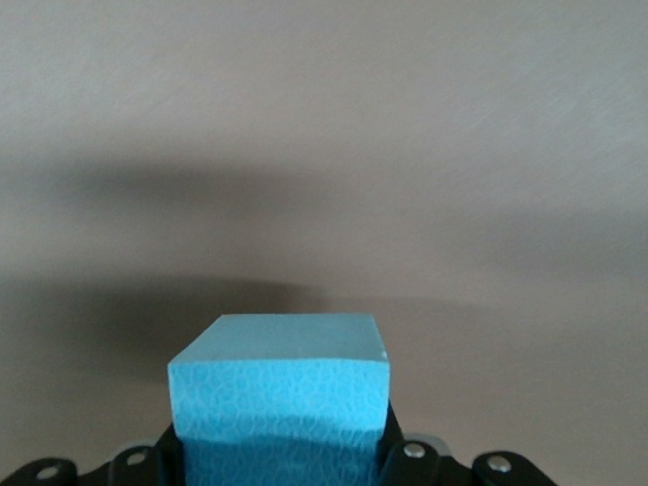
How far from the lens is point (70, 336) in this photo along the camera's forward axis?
25.4 centimetres

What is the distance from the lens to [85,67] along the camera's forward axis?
22.5cm

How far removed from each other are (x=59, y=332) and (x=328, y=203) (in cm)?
16.8

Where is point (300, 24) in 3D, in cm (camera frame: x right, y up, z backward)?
(-1.1, 10.4, -21.4)

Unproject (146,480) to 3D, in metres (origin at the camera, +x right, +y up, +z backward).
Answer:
(-0.039, -0.053, -0.100)

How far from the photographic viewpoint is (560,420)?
242mm

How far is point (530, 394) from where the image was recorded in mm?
241

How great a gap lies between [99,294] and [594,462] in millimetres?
283

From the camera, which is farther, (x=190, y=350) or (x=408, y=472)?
(x=190, y=350)

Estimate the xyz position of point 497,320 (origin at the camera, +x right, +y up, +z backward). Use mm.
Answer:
(89, -40, -234)

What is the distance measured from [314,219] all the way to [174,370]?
0.413 feet

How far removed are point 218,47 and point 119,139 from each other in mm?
69

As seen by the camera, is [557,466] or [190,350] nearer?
[190,350]

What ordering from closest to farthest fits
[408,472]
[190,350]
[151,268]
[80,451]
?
1. [408,472]
2. [190,350]
3. [151,268]
4. [80,451]

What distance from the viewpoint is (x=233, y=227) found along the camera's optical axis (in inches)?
9.28

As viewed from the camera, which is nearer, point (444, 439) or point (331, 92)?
point (331, 92)

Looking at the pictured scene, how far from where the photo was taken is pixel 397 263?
233 mm

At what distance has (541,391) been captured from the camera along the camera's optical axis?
24.0 centimetres

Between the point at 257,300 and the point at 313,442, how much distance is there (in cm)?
12.5

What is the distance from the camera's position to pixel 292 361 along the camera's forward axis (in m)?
0.12

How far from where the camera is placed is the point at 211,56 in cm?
22.0

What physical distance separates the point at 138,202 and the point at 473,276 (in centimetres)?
17.7

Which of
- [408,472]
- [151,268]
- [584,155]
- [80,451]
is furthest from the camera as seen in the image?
[80,451]
